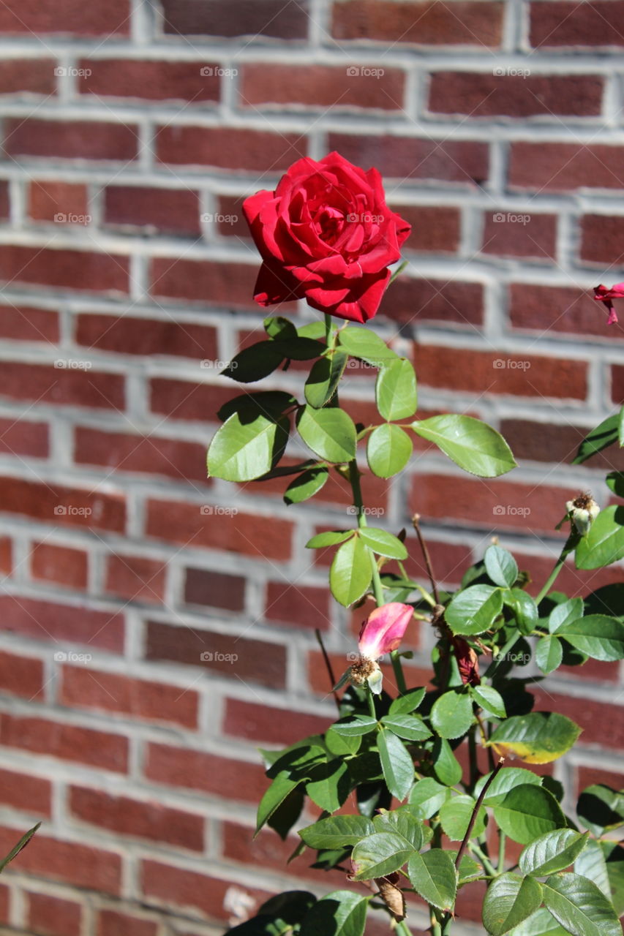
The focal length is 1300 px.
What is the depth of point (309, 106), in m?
1.372
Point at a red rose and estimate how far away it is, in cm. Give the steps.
Position in the image: (325, 237)
Edge pixels: (297, 162), (359, 321)
Size in pixels = √((359 − 297)² + (321 − 162)²) = 171 px
Physical size ≈ 12.2 cm
Depth = focal length × physical size ÷ size in pixels = 1300 × 12.2 ÷ 171 = 92.7 cm
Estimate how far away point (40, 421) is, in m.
1.532
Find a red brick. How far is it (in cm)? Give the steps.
Position in the image: (516, 93)
Edge pixels: (429, 92), (601, 96)
Size in pixels = √((601 − 429)² + (96 − 92)²) = 172 px
Physical size ≈ 17.4 cm
Depth = focal length × physical size ÷ size in pixels = 1300 × 17.4 ÷ 172 = 131.5 cm
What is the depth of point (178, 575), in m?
1.509
